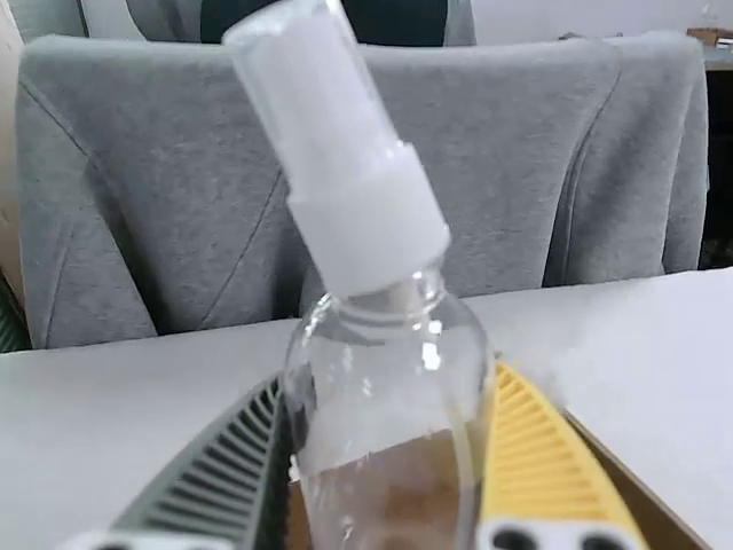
Question: distance camera the spot at pixel column 154, row 353
Answer: 380 mm or so.

Question: Is the spot at pixel column 13, row 448 more than 180 mm from where the picture was taken?
Answer: yes

Question: What is the distance between the camera and the spot at pixel column 442, row 81?
Answer: The depth is 355 mm.

Question: Is the separation between the spot at pixel column 502, row 115 and the camera under 300 mm?
Answer: no

Question: Depth reading at the spot at pixel column 175, row 339?
Answer: Looks like 394 mm.

